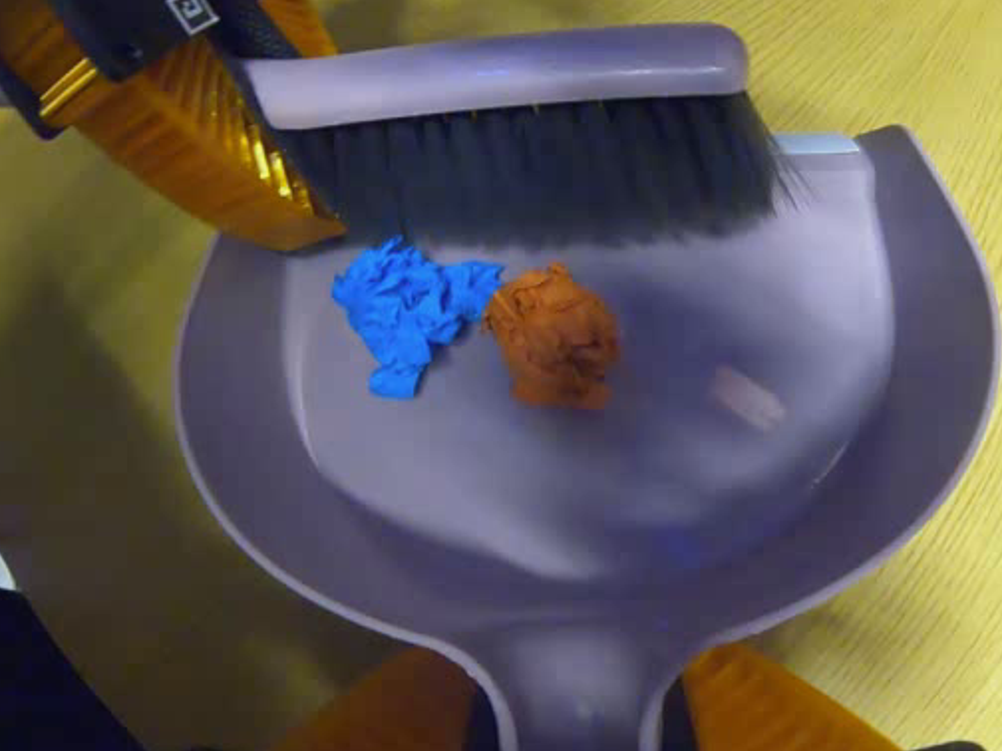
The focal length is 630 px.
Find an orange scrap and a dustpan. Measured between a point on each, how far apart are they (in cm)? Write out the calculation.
Orange scrap: at (553, 334), depth ~ 16.5 cm
Dustpan: at (692, 450), depth ~ 15.7 cm
Difference in the image plane ~ 4.9 cm
Depth difference = 16.5 - 15.7 = 0.8 cm
Distance = sqrt(difference in the image plane**2 + depth difference**2) = sqrt(4.9**2 + 0.8**2) = 5.0 cm
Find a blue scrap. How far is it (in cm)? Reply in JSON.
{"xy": [404, 310], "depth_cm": 17.1}
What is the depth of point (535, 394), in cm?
16.5
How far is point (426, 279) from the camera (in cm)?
17.2
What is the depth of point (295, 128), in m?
0.14
